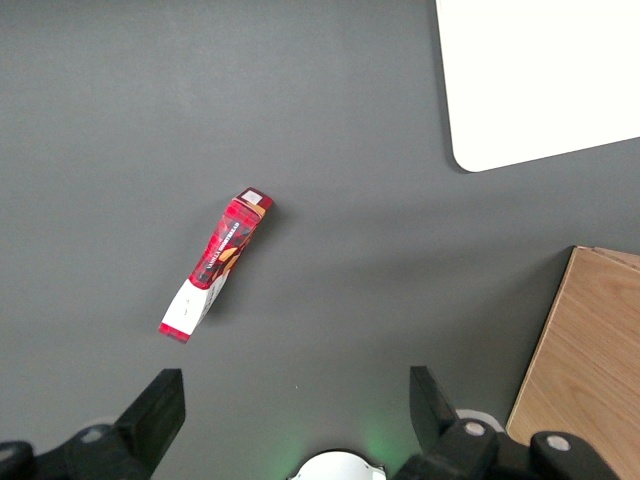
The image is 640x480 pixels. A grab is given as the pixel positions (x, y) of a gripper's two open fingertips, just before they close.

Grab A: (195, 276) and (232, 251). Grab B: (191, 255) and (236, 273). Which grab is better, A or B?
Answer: B

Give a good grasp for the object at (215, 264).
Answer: [[192, 258], [230, 279]]

